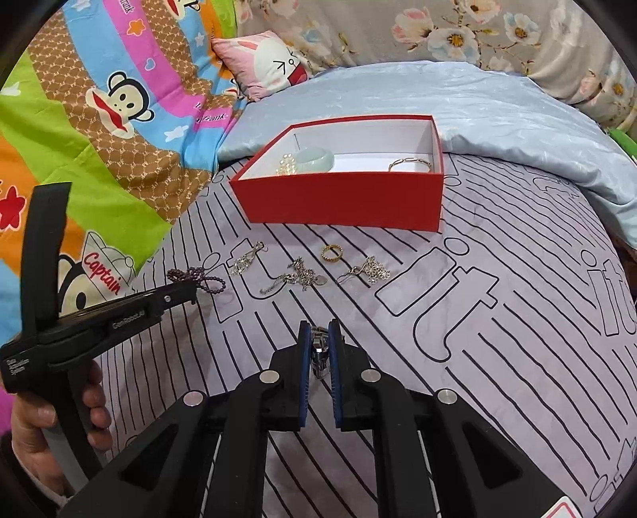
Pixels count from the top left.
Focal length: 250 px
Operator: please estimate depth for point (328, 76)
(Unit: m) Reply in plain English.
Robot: Relative to the camera, point (328, 76) sits at a depth of 0.776 metres.
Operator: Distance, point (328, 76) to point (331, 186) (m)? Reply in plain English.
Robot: Point (331, 186) lies at a distance from point (328, 76) of about 0.889 metres.
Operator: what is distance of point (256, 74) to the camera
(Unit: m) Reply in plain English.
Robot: In this image, the depth of point (256, 74) is roughly 0.699 metres.
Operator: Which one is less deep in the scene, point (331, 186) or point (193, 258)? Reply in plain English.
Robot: Out of point (331, 186) and point (193, 258), closest to the camera is point (331, 186).
